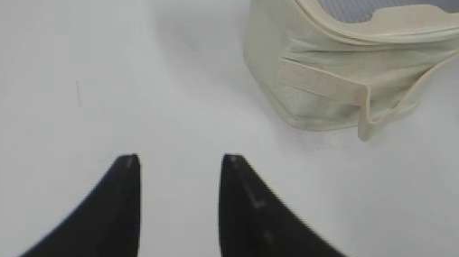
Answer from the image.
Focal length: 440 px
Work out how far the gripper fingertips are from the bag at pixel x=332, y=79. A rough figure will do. 30 centimetres
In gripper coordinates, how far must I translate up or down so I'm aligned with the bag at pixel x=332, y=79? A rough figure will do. down by 8 centimetres
